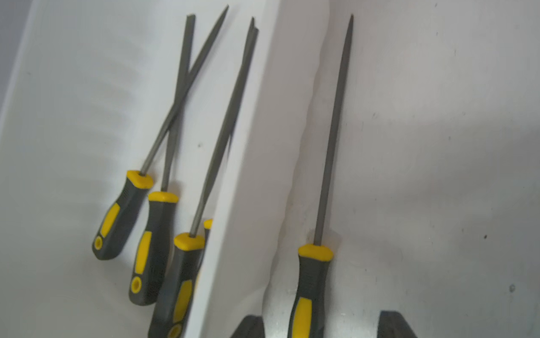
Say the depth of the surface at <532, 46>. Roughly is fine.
Roughly 11 centimeters
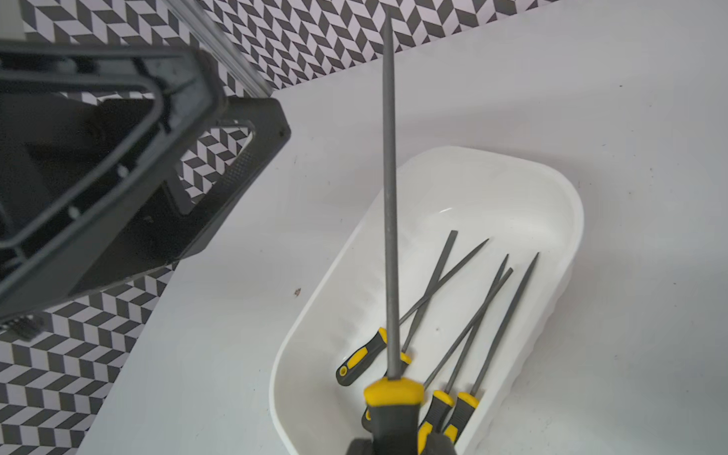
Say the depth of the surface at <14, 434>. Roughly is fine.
Roughly 47 centimeters
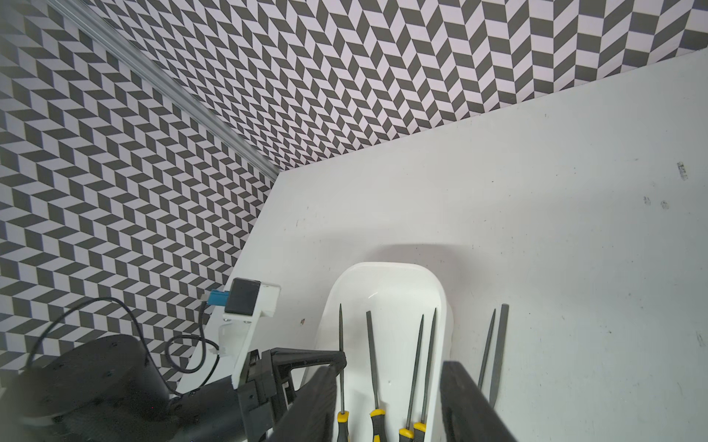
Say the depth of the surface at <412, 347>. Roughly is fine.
Roughly 30 centimeters
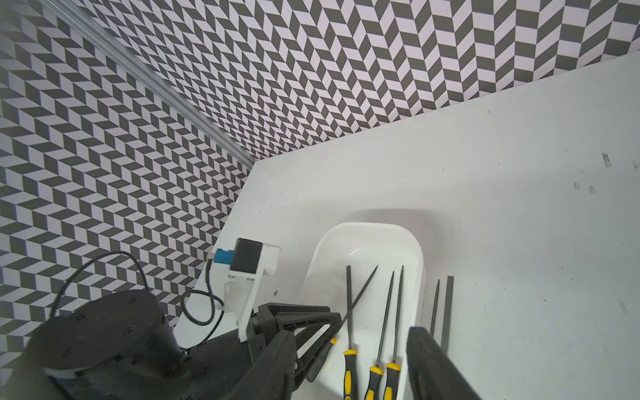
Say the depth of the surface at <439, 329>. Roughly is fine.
Roughly 26 centimeters
